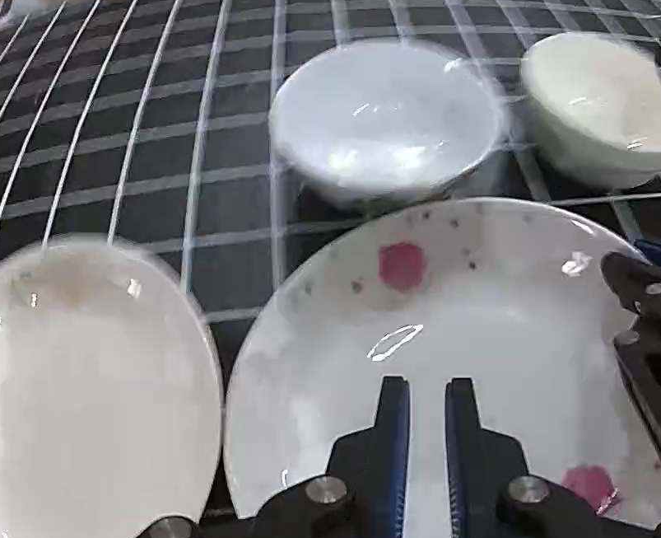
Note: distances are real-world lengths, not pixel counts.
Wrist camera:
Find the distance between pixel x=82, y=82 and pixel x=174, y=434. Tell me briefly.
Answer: roughly 28.6 cm
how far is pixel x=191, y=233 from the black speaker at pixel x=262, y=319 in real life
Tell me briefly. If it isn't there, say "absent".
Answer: absent
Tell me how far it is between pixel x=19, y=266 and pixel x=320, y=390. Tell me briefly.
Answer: The distance is about 15.3 cm.
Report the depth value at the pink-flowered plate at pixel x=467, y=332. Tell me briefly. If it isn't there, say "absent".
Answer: Close to 20.7 cm.
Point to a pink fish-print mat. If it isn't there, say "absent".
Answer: absent
